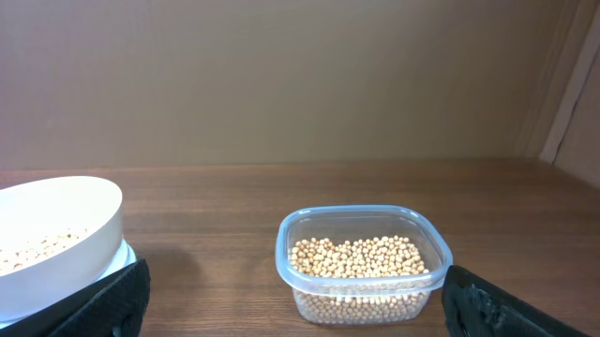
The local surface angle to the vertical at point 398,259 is 68 deg.
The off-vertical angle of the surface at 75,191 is 10 deg.
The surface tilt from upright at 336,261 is 82 deg.
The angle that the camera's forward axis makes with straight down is 65 deg.
